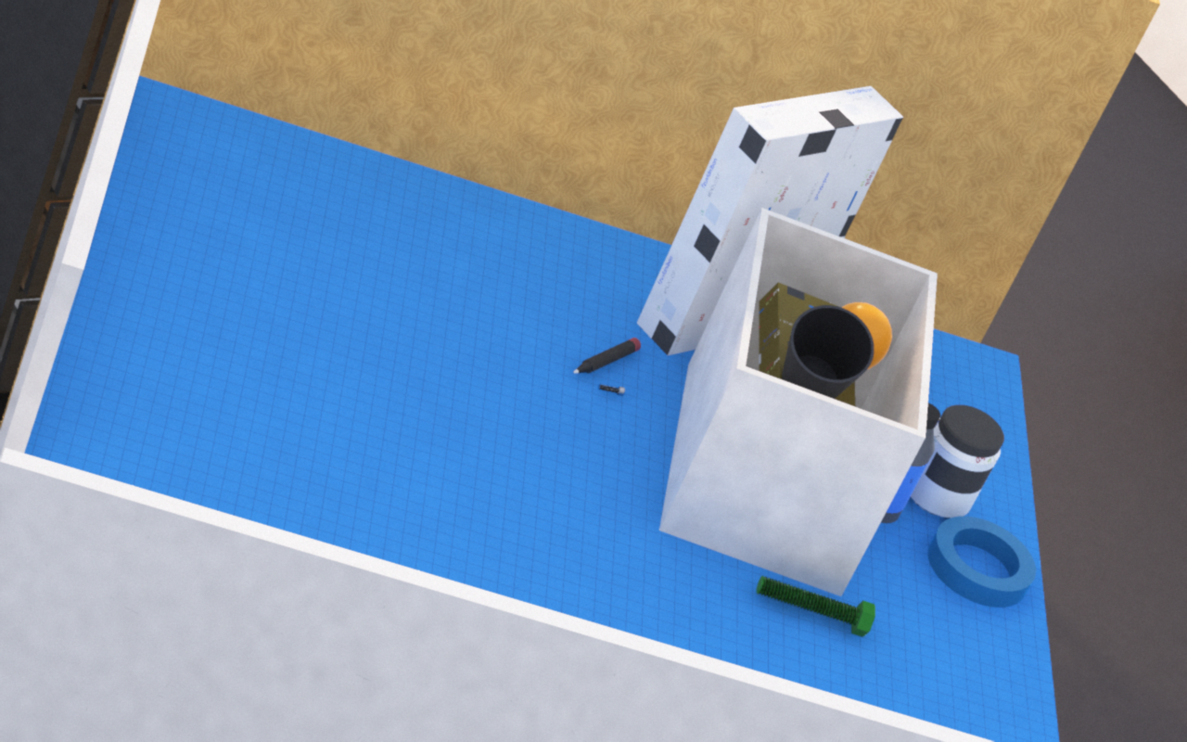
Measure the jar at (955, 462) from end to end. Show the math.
Actual size ≈ 12.2 cm
Endpoints: (930, 513), (981, 411)
Apparent size = sqrt((981 - 930)^2 + (513 - 411)^2) = 114 px
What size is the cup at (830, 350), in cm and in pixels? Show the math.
Actual size ≈ 8.7 cm
Endpoints: (790, 335), (869, 365)
Apparent size = sqrt((869 - 790)^2 + (365 - 335)^2) = 85 px
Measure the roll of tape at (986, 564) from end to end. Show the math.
Actual size ≈ 11.2 cm
Endpoints: (935, 535), (1028, 588)
Apparent size = sqrt((1028 - 935)^2 + (588 - 535)^2) = 107 px
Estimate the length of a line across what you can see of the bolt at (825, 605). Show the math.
Actual size ≈ 12.3 cm
Endpoints: (757, 583), (873, 622)
Apparent size = sqrt((873 - 757)^2 + (622 - 583)^2) = 122 px
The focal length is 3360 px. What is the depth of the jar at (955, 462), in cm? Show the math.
Depth = focal length * actual size / apparent size = 3360 * 12.2 / 114 = 359.6 cm
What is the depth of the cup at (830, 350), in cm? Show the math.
Depth = focal length * actual size / apparent size = 3360 * 8.7 / 85 = 343.9 cm
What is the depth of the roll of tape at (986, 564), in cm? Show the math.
Depth = focal length * actual size / apparent size = 3360 * 11.2 / 107 = 351.7 cm
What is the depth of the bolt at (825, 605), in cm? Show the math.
Depth = focal length * actual size / apparent size = 3360 * 12.3 / 122 = 338.8 cm
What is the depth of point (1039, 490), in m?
5.235
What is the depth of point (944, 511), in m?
3.595
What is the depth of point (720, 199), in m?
3.561
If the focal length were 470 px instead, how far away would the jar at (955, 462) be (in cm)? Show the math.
Depth = focal length * actual size / apparent size = 470 * 12.2 / 114 = 50.3 cm
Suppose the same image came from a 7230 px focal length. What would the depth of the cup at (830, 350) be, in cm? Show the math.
Depth = focal length * actual size / apparent size = 7230 * 8.7 / 85 = 740.0 cm
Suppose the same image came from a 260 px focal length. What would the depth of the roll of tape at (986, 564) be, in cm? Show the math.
Depth = focal length * actual size / apparent size = 260 * 11.2 / 107 = 27.2 cm
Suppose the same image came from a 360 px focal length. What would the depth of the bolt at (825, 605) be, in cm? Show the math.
Depth = focal length * actual size / apparent size = 360 * 12.3 / 122 = 36.3 cm
